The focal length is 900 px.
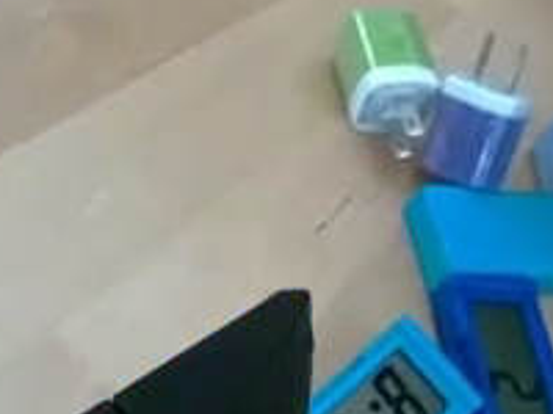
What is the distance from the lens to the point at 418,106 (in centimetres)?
30.8

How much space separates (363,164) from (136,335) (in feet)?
0.354

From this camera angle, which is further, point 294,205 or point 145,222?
point 294,205

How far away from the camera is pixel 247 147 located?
0.295 meters

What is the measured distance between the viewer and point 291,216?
28.7cm

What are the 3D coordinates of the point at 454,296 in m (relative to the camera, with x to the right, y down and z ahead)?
(0.057, 0.029, 0.282)

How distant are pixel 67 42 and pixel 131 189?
0.180ft

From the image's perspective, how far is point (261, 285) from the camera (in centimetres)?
26.9

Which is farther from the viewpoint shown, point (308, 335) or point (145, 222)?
point (145, 222)

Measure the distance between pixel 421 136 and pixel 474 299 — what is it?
62 millimetres

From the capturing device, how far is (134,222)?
0.263 metres

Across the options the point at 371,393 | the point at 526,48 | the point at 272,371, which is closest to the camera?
the point at 272,371

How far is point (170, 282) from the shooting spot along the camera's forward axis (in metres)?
0.257

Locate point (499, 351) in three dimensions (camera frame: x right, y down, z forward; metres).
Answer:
(0.070, 0.046, 0.277)

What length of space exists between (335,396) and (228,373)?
166 millimetres

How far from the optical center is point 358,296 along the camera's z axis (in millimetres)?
281

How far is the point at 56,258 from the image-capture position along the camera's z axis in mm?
247

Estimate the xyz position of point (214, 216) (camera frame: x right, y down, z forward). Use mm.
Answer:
(-18, 3, 275)

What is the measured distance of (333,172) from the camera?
30.5 cm

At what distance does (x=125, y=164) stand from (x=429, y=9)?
17.1 cm

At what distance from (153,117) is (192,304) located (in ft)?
0.212

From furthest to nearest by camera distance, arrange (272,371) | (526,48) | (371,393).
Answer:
(526,48) > (371,393) > (272,371)

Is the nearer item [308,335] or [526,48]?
[308,335]
